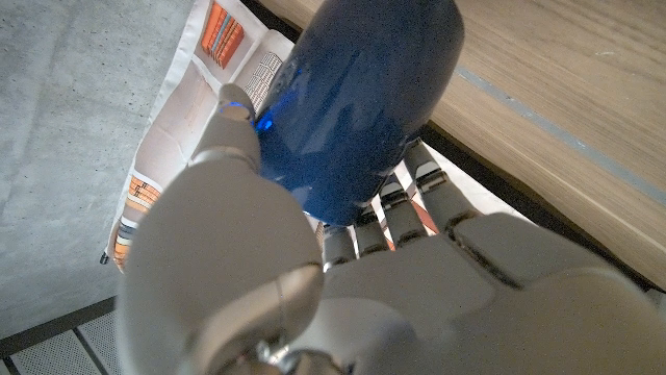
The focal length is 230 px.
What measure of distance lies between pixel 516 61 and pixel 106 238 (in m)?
1.478

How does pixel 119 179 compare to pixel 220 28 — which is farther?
pixel 119 179

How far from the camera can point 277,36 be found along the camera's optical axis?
545mm

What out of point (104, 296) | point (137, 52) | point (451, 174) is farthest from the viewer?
point (104, 296)

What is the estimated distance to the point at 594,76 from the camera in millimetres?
153

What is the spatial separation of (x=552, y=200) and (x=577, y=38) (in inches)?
13.40

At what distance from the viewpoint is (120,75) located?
2.396ft

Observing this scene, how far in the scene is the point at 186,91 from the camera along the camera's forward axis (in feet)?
2.140

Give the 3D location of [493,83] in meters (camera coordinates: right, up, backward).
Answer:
(0.161, 0.107, -0.232)

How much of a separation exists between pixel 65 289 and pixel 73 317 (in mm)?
199

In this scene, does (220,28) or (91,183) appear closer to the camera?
(220,28)

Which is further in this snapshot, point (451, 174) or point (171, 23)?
point (171, 23)

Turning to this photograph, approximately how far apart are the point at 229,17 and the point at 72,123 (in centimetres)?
59.0

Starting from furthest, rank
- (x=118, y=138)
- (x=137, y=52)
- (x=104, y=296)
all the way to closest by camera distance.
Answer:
(x=104, y=296)
(x=118, y=138)
(x=137, y=52)

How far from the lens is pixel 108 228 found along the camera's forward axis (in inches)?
40.19

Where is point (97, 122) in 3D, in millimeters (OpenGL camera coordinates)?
(-776, 231, -756)

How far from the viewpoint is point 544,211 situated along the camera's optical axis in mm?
429

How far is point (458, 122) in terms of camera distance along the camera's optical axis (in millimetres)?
376

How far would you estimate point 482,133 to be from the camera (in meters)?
0.347

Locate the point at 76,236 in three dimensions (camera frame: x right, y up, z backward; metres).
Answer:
(-1.041, -0.140, -0.932)

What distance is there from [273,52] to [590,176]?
592mm

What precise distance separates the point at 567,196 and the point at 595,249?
18.3 centimetres

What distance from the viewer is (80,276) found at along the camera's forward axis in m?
1.056
